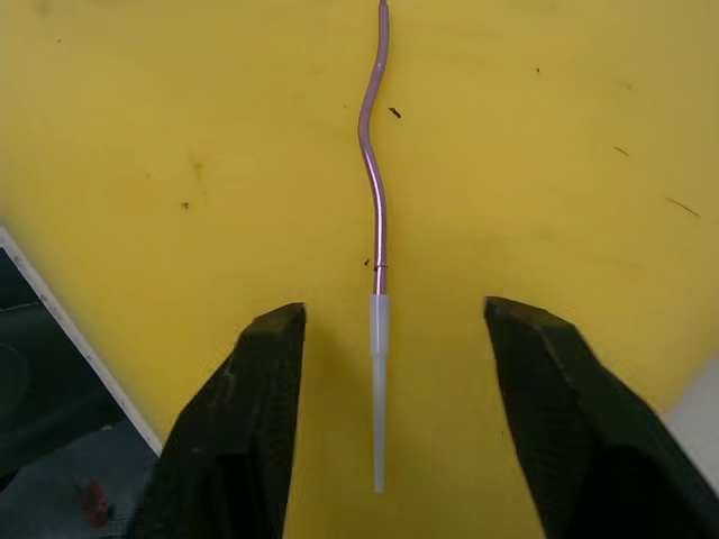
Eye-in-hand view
what is distance of the surface at column 44, row 224 to the camera
=> 116 millimeters
what is distance of the surface at column 35, row 238 to the camera
=> 116 millimeters
what is distance of the surface at column 412, row 455 to the camera
=> 97 millimeters
what is distance of the surface at column 410, row 396 to the camera
=> 103 millimeters
what is distance of the surface at column 335, row 303 to the camera
=> 111 millimeters
what is distance of the surface at column 372, row 62 to the camera
=> 129 millimeters
How far into the scene is the surface at column 595, row 262, counting from the camera?
=> 118 millimeters
Now find how far the surface at column 335, row 303 is from the surface at column 412, row 455.
=> 40 millimeters
